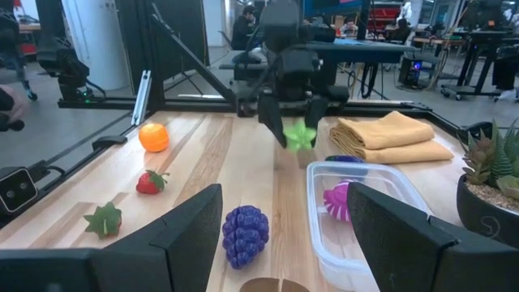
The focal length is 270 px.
L/R of the orange at pixel column 154, row 138 w.r.t. gripper = left
L/R of the cloth at pixel column 390, row 140 w.r.t. gripper = right
end effector to the cloth at pixel column 390, row 140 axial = 37 cm
the orange at pixel column 154, row 138 z-depth = 48 cm
